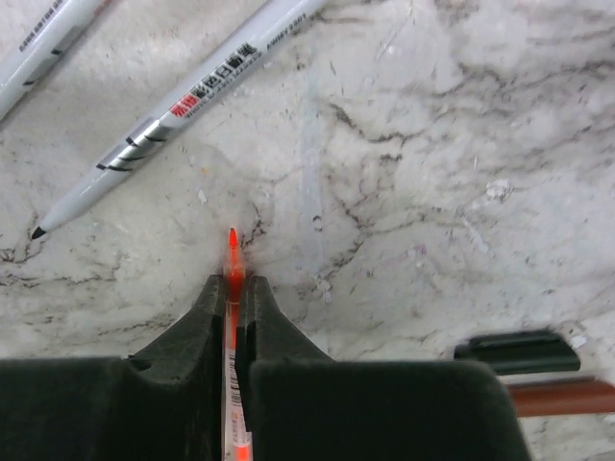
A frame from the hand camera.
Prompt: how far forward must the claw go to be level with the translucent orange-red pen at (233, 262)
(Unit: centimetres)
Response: About 0.6 centimetres, forward only.

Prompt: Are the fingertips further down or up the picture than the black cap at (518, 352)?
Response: In the picture, the fingertips appear further up.

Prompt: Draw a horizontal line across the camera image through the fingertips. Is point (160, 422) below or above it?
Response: Point (160, 422) appears below the fingertips in the camera image.

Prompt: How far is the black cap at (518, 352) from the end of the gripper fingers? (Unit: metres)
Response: roughly 0.107 metres

